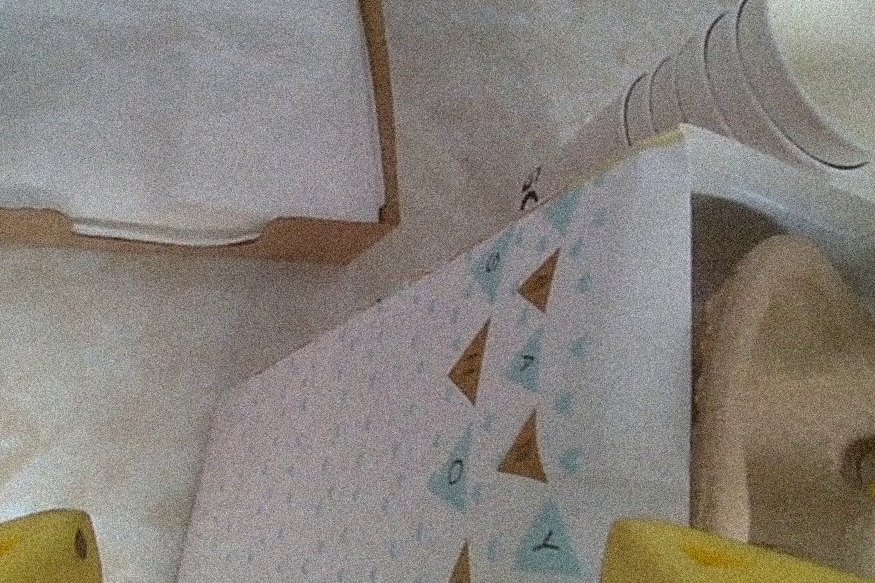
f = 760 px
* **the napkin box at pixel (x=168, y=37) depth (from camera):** 344 mm
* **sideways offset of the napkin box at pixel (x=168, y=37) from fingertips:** 84 mm left
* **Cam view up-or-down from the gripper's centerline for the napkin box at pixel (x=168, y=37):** up
